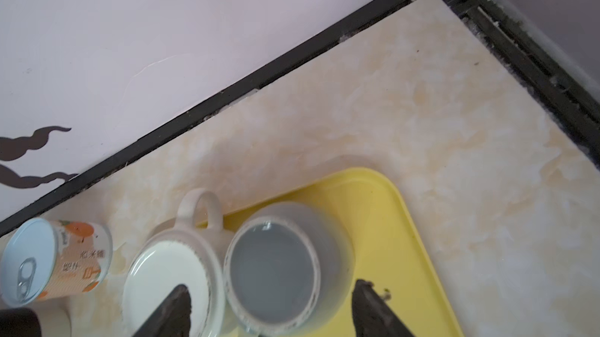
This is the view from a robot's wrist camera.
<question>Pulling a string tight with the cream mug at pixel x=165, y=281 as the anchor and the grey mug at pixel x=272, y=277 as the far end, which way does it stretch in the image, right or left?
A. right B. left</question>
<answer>A. right</answer>
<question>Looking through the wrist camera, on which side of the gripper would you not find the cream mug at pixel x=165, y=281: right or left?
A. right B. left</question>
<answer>A. right</answer>
